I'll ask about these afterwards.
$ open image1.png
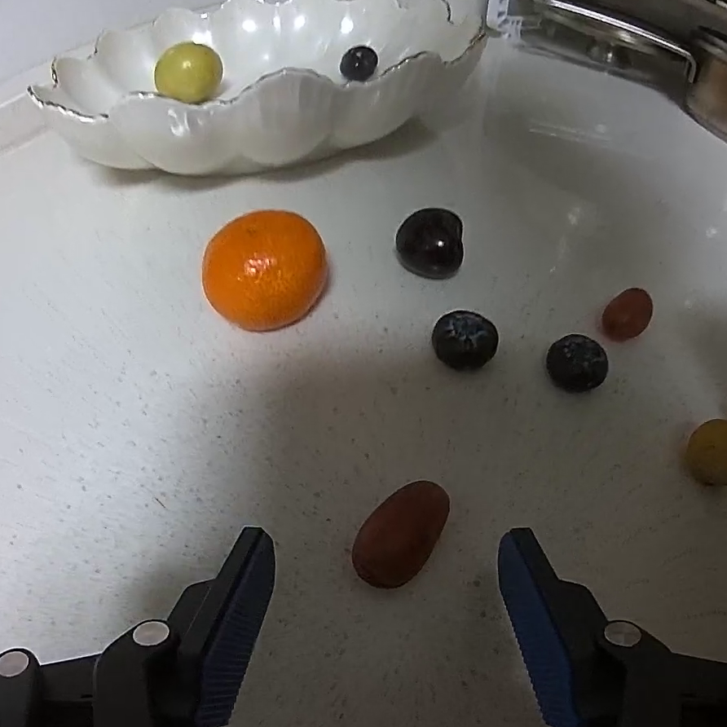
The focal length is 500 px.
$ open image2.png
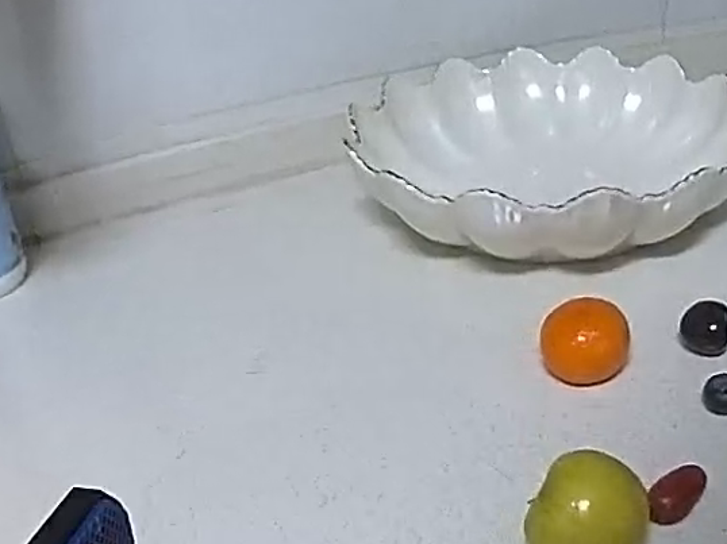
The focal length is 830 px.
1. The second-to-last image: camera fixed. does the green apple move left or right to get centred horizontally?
right
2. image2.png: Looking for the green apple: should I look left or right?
right
